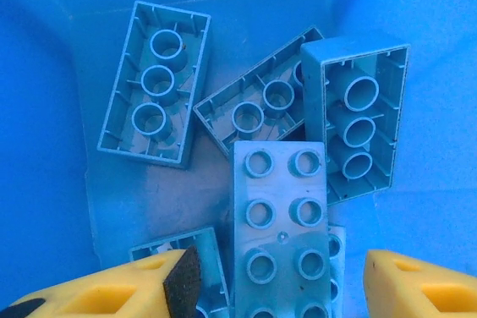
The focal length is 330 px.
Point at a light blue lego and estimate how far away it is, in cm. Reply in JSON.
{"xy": [149, 125], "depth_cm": 14.5}
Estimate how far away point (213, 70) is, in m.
0.156
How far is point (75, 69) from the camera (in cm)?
14.6
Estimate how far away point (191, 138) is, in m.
0.147
